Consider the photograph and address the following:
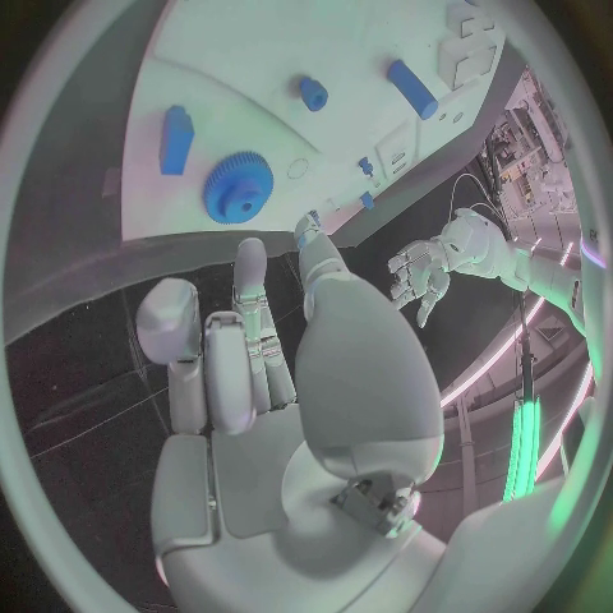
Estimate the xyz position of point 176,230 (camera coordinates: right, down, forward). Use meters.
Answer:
(-0.116, -0.057, 0.131)

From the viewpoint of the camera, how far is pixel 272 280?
926mm

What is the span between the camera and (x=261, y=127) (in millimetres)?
94

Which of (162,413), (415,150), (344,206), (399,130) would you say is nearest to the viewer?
(399,130)

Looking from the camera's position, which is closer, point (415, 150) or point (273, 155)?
point (273, 155)

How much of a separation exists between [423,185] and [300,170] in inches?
19.41

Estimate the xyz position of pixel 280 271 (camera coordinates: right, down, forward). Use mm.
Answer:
(-114, -157, 956)

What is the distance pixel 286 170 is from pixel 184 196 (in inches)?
3.76

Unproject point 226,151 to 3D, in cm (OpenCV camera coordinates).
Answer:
(-5.2, -8.8, 9.7)

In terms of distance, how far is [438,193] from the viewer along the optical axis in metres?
0.519

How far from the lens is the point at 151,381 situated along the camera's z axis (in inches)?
17.49

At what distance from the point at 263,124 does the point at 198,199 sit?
72 mm

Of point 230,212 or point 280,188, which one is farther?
point 280,188

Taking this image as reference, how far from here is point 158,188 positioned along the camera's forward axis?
0.085 m

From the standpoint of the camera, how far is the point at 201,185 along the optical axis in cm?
10.9

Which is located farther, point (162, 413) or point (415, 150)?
point (162, 413)

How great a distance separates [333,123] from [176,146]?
0.368 ft

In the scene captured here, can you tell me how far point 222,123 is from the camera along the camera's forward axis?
77mm

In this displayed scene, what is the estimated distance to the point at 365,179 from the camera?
23.9 cm

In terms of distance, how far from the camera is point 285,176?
15.6 cm

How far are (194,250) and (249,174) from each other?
11.3 cm

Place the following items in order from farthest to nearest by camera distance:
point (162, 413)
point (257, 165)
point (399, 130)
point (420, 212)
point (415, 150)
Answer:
1. point (420, 212)
2. point (162, 413)
3. point (415, 150)
4. point (399, 130)
5. point (257, 165)

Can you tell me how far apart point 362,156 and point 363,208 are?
199 mm
